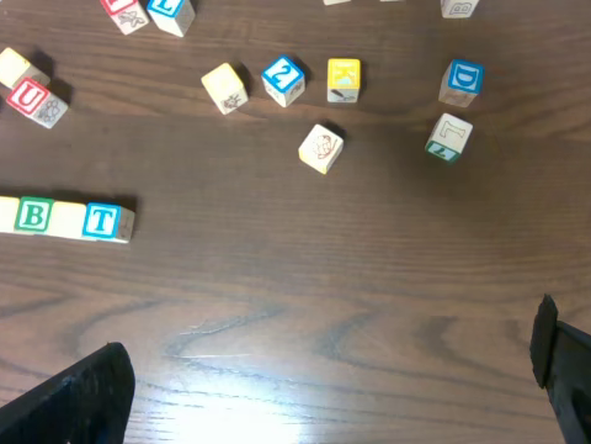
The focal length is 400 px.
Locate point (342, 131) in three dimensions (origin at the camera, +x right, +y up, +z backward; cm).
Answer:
(4.7, 9.0, -39.5)

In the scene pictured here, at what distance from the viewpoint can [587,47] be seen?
396mm

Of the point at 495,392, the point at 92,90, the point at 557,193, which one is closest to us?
the point at 495,392

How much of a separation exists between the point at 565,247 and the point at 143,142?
0.423 meters

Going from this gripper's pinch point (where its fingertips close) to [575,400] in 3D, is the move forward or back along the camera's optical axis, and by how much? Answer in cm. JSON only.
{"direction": "back", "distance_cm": 1.7}

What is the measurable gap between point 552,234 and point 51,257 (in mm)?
478

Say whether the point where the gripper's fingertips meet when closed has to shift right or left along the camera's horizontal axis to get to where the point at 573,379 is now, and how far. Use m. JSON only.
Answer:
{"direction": "right", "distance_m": 0.050}

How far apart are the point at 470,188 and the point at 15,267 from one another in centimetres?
44.1

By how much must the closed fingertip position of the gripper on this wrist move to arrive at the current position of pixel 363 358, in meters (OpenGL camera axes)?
(0.056, -0.089, -0.265)

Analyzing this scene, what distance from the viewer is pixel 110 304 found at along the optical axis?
1.251 feet

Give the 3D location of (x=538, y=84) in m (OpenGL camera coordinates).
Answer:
(0.251, 0.142, -0.392)

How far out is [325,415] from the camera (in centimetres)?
35.4

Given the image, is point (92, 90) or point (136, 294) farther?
point (92, 90)

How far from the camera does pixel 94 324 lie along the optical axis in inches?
14.93

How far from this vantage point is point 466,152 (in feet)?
1.263

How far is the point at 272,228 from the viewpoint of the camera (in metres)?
0.384

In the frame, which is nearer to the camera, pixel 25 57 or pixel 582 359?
pixel 582 359

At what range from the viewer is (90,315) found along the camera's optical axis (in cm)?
38.1

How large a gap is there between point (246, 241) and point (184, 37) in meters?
0.223

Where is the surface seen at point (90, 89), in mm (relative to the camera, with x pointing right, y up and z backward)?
(-207, 134, -417)

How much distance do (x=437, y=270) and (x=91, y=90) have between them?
387mm

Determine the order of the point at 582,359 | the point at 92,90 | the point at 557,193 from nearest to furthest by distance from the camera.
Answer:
the point at 582,359, the point at 557,193, the point at 92,90

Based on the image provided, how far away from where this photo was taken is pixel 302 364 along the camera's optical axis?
1.189 ft

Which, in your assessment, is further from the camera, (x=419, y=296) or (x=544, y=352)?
(x=419, y=296)

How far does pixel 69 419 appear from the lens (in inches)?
2.95

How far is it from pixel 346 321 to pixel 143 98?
0.977 feet

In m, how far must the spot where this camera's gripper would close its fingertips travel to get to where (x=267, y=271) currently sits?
0.285
